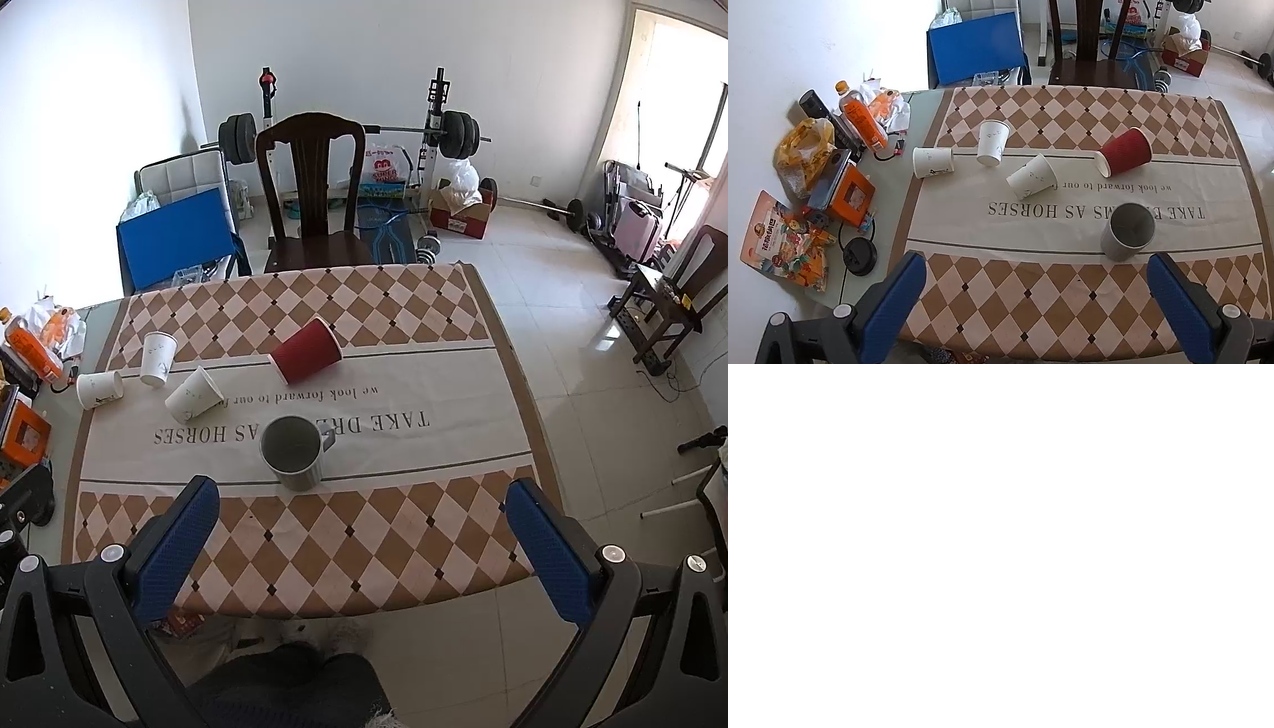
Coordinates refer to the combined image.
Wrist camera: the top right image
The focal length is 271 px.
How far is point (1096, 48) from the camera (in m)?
1.325
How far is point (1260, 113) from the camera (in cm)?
171.3
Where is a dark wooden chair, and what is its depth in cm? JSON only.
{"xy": [1090, 27], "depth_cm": 123.1}
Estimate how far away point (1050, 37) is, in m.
2.227
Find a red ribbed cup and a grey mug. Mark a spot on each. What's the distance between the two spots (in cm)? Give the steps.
Red ribbed cup: pixel (1125, 151), depth ≈ 55.0 cm
Grey mug: pixel (1129, 230), depth ≈ 48.8 cm
Gap across the image ≈ 15.7 cm
Depth gap = 55.0 - 48.8 = 6.2 cm
Distance = sqrt(gap across the image^2 + depth gap^2) = sqrt(15.7^2 + 6.2^2) = 16.9 cm
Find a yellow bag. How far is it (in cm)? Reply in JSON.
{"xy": [804, 151], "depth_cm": 44.4}
